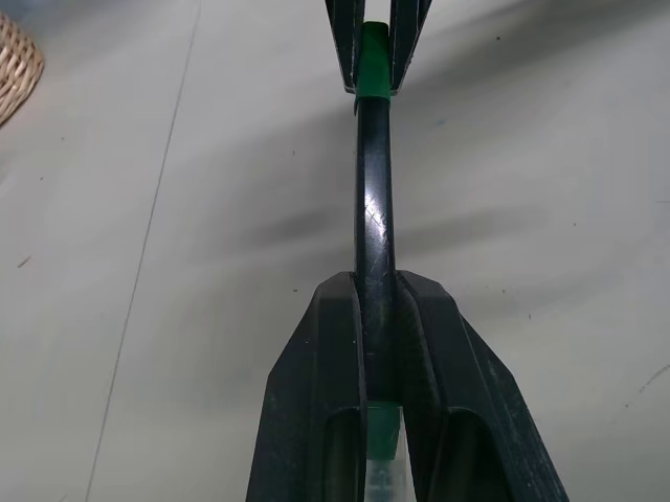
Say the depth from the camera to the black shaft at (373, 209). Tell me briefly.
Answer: Around 9.9 centimetres.
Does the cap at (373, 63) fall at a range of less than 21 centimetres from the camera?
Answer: yes
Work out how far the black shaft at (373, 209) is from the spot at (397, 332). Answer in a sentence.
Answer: They're about 3.1 centimetres apart.
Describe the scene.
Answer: Dark gripper jaws hold a slim black object with green ends above a pale, marked surface. Another pair of dark jaws meets its far end at the top of the view. Part of a woven wicker item shows in the top-left corner, and soft shadows fall across the surface.
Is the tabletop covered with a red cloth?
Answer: No, it's bare and pale.
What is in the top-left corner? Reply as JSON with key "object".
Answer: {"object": "edge of a woven wicker item"}
